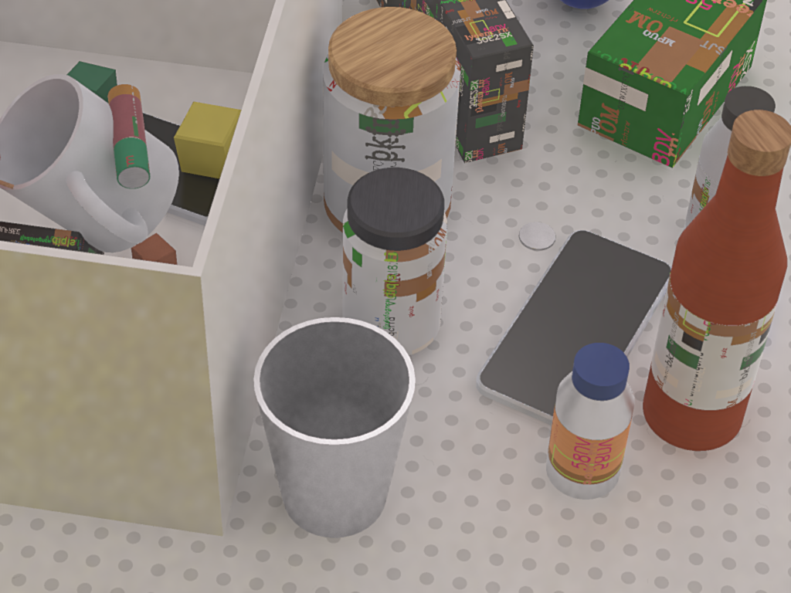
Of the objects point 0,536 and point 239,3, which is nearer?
point 0,536

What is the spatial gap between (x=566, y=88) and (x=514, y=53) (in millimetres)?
121

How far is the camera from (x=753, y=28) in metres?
1.221

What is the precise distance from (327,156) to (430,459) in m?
0.206

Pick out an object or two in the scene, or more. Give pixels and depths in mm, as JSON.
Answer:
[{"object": "phone", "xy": [571, 318], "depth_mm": 1099}, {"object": "coin", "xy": [537, 236], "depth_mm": 1152}]

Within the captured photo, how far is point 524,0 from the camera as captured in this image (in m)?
1.308

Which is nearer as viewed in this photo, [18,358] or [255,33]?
[18,358]

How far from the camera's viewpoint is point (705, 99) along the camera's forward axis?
1194 millimetres

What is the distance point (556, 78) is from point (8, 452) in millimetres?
492

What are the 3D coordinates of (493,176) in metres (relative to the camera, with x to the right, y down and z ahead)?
(0.065, -0.080, 1.189)

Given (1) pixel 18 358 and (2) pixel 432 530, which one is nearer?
(1) pixel 18 358

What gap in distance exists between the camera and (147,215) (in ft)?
3.331

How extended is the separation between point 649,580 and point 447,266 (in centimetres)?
25.3

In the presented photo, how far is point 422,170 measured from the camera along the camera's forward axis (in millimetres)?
1092

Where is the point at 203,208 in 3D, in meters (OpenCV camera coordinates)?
(-0.123, -0.057, 1.148)

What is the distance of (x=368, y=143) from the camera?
3.512 ft

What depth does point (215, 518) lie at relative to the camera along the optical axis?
0.987 metres

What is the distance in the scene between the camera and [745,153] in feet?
2.908
